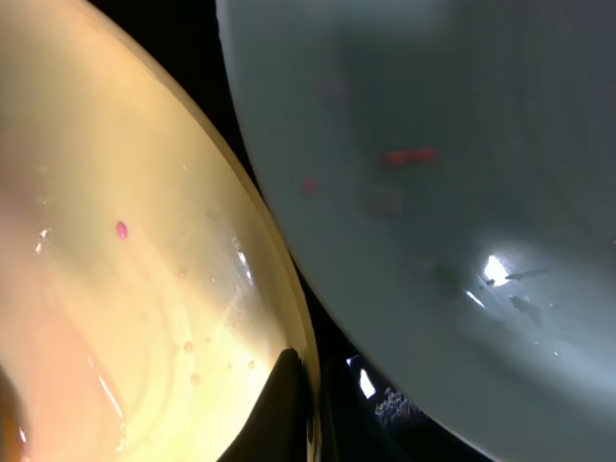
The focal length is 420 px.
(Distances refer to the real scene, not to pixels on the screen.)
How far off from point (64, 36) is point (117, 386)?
0.277ft

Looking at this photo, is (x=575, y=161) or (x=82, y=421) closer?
(x=575, y=161)

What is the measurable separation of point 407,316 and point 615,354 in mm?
46

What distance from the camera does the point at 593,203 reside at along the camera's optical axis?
0.266ft

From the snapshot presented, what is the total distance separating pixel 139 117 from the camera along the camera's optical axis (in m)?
0.086

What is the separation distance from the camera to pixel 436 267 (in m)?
0.088

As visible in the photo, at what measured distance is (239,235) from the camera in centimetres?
8.8

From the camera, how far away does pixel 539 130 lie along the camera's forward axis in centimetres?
7.8

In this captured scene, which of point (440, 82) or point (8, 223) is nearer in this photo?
point (440, 82)

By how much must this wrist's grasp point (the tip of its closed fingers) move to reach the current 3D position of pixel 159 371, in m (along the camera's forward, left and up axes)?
(0.009, 0.035, -0.001)

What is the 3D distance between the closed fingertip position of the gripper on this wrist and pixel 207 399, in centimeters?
2.6

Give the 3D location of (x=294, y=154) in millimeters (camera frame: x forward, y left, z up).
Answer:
(82, 3, 15)

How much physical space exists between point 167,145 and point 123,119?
11 mm

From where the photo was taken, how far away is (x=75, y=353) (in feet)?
0.351

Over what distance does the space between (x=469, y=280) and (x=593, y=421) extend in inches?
1.69

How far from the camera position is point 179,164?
8.7 cm

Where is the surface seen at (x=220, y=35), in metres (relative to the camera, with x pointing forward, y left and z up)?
(0.080, 0.017, 0.038)

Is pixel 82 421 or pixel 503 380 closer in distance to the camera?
pixel 503 380

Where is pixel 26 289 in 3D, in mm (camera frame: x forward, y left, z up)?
(104, 71, -15)

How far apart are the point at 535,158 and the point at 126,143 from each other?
0.272ft

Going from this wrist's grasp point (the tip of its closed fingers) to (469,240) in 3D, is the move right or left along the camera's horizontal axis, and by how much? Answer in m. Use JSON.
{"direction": "right", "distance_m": 0.035}

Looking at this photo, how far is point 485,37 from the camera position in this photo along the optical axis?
0.075 meters

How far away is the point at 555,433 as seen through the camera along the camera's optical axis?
0.301 ft
